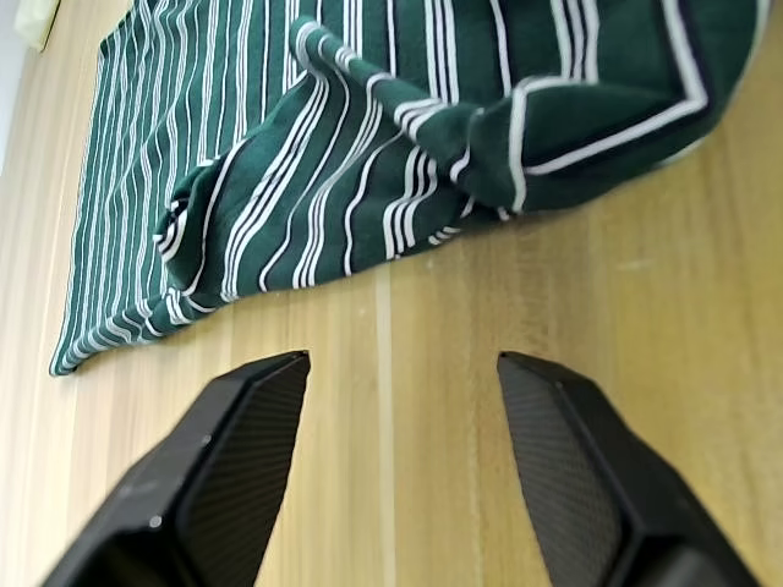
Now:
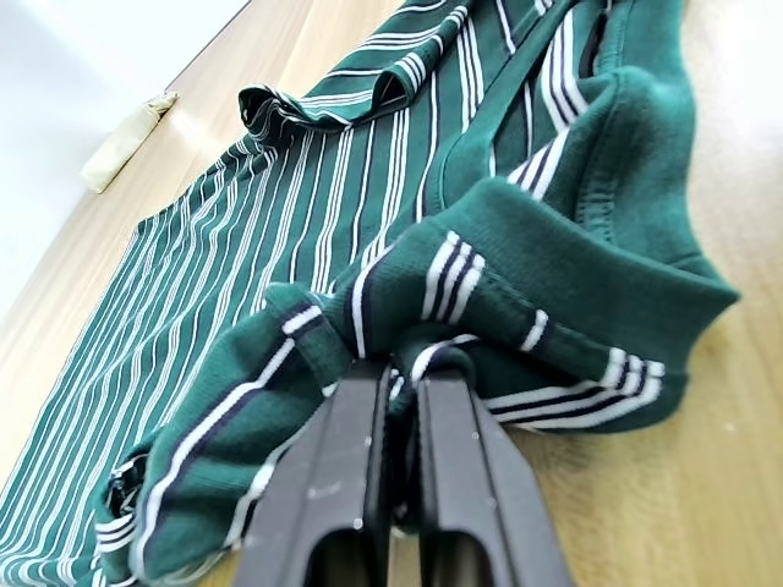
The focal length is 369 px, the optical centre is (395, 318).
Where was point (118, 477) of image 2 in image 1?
[173, 213]
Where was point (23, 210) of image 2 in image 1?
out of view
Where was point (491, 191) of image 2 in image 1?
moved
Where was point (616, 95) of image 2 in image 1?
out of view
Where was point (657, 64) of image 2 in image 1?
out of view
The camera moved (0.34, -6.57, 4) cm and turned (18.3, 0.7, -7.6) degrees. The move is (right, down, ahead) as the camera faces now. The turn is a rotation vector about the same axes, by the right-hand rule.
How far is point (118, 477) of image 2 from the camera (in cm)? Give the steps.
Match in image 1: (173, 213)
Lens distortion: small
Corrected for the turn = (173, 213) rotated by (-18.3, -0.7, 7.6) degrees = (185, 306)
Disparity in y = 306 − 477 = -171 px
Pixels from centre = 306 − 318 = -12 px
Depth = (focal length × move down − pixels from centre × move ahead) ÷ disparity = (369 × (-6.57) − (-12) × 4) ÷ (-171) = (-2424.33 − (-48)) ÷ (-171) = -2376.33 ÷ (-171) = 13.9 cm
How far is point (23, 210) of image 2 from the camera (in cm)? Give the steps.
Match in image 1: out of view, so can't triangulate
Depth ≈ 61.7 cm
